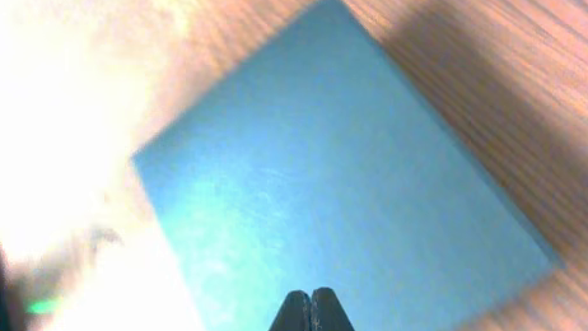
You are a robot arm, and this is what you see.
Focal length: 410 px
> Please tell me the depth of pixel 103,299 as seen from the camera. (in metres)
Maybe 0.419 meters.
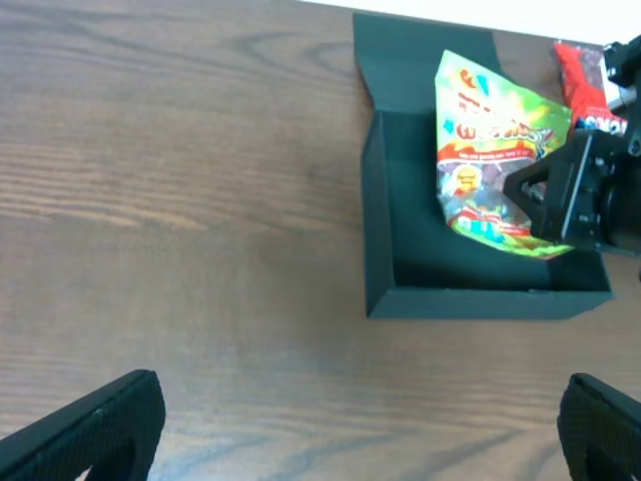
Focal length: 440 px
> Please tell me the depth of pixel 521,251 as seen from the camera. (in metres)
Maybe 0.339 meters.
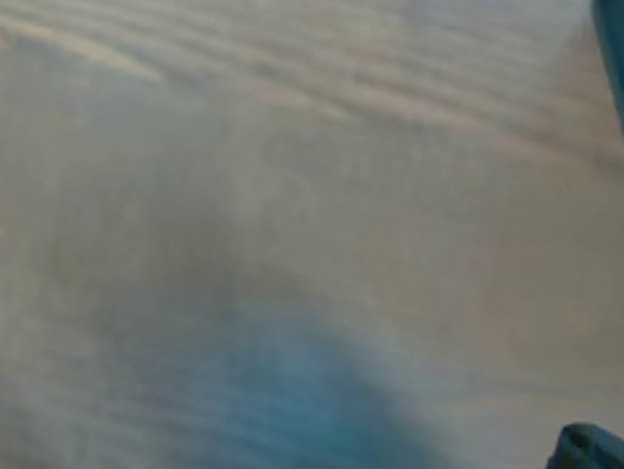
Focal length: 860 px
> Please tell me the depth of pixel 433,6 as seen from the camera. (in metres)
Maybe 0.376 meters.
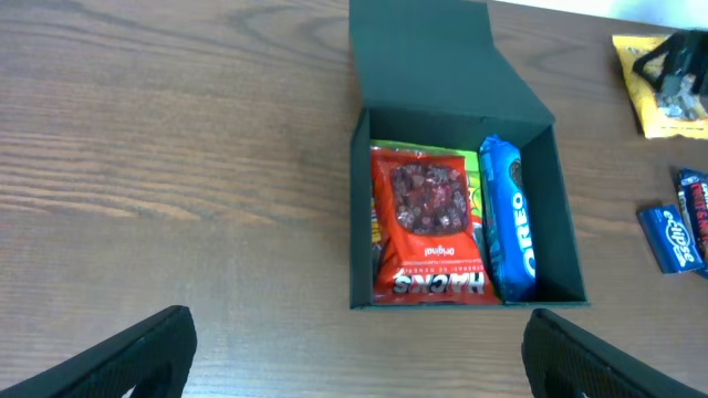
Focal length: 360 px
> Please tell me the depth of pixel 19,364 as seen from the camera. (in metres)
Maybe 0.292 meters.
